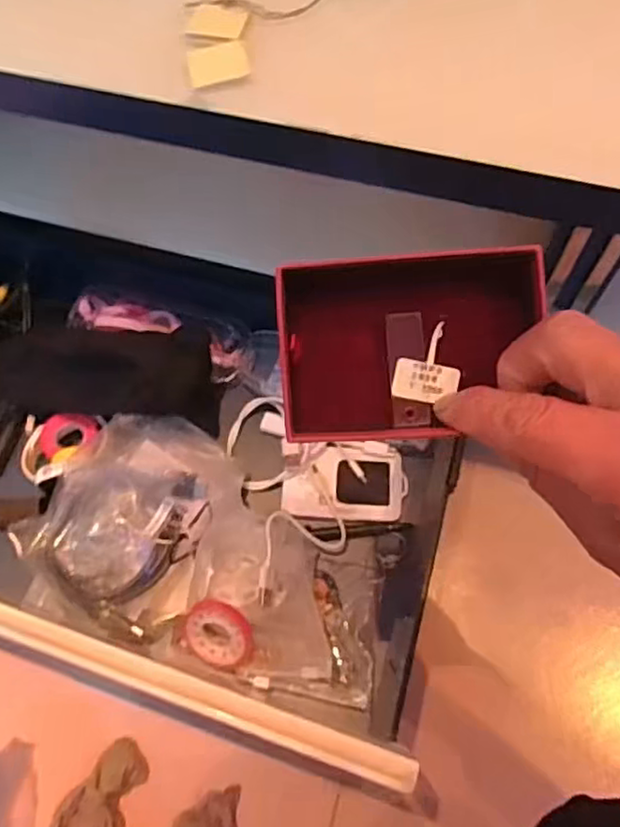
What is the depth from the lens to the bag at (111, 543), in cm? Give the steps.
Edges: (176, 418), (68, 623)
Real span across the line of sight ≈ 18.7 cm
Apparent span = √((176 - 68)² + (623 - 418)²) = 232 px
Focal length ≈ 640 px
Depth = focal length · real span / apparent span = 640 · 18.7 / 232 = 51.6 cm
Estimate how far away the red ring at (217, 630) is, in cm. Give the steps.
Edges: (217, 600), (217, 669)
Real span across the line of sight ≈ 5.1 cm
Apparent span = 669 - 600 = 69 px
Depth = focal length · real span / apparent span = 640 · 5.1 / 69 = 47.3 cm
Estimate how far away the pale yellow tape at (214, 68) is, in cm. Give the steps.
Edges: (187, 71), (249, 58)
Real span across the line of sight ≈ 3.4 cm
Apparent span = √((249 - 187)² + (71 - 58)²) = 63 px
Depth = focal length · real span / apparent span = 640 · 3.4 / 63 = 34.5 cm
